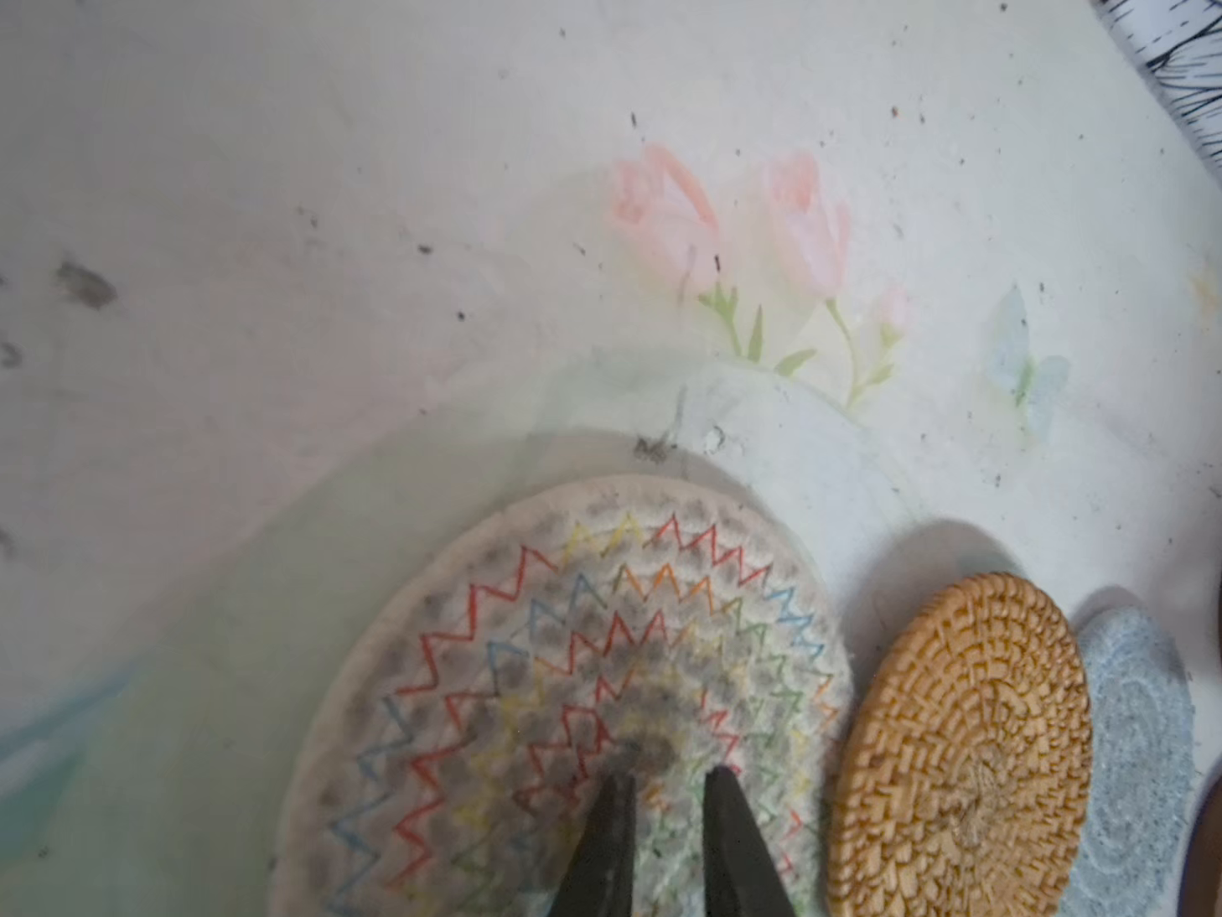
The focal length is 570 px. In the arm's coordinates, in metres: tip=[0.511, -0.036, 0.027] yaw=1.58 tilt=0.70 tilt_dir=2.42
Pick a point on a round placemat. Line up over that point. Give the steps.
Round placemat: at (617, 634)
Spot straight below the gripper: (645, 790)
Gap right in the image ≈ -0.006 m
Gap up in the image ≈ 0.026 m
Image right, in the arm's axes = (cos(yaw), sin(yaw)) = (cos(1.58), sin(1.58)) = (-0.009, 1.000)
Image up, in the arm's axes = (-sin(yaw), cos(yaw)) = (-1.000, -0.009)
Move = gap right * image right + gap up * image up = -0.006 * (-0.009, 1.000) + 0.026 * (-1.000, -0.009) = (-0.026, -0.006) m
Goal = tip + move = (0.511, -0.036) + (-0.026, -0.006) = (0.485, -0.042) m
Distance to move = sqrt((-0.026)^2 + (-0.006)^2) = 0.027 m
Lined up before moving (within 0.02 m)? 0.027 >= 0.02, so no
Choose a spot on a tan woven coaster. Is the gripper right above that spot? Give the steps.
Tan woven coaster: at (963, 784)
Spot straight below the gripper: (645, 790)
Gap right in the image ≈ 0.093 m
Gap up in the image ≈ -0.021 m
Image right, in the arm's axes = (cos(yaw), sin(yaw)) = (cos(1.58), sin(1.58)) = (-0.009, 1.000)
Image up, in the arm's axes = (-sin(yaw), cos(yaw)) = (-1.000, -0.009)
Move = gap right * image right + gap up * image up = 0.093 * (-0.009, 1.000) + (-0.021) * (-1.000, -0.009) = (0.020, 0.093) m
Goal = tip + move = (0.511, -0.036) + (0.020, 0.093) = (0.531, 0.057) m
Distance to move = sqrt(0.020^2 + 0.093^2) = 0.095 m
Lined up (within 0.02 m)? 0.095 >= 0.02, so no
